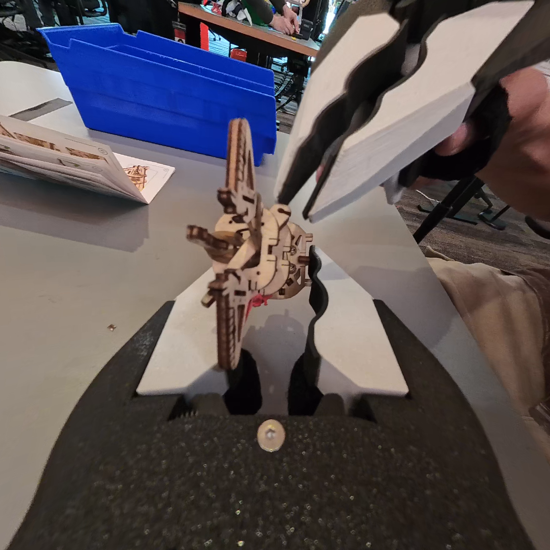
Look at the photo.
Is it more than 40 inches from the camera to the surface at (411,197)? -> Yes
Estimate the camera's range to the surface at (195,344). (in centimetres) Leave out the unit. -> 7.5
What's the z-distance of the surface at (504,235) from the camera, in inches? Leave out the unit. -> 82.3
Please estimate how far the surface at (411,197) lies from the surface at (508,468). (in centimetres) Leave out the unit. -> 243.4
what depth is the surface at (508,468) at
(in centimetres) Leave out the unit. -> 16.8
